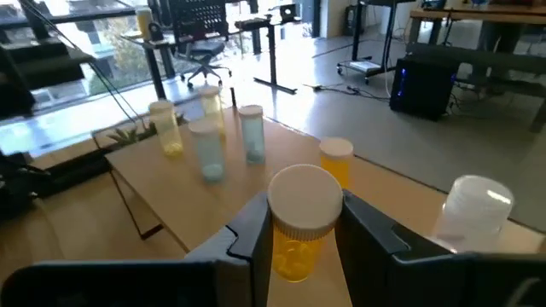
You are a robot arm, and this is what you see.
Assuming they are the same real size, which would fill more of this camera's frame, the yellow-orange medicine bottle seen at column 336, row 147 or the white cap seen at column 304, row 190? the white cap
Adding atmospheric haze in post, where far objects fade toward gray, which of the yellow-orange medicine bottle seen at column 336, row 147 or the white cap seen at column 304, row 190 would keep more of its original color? the white cap
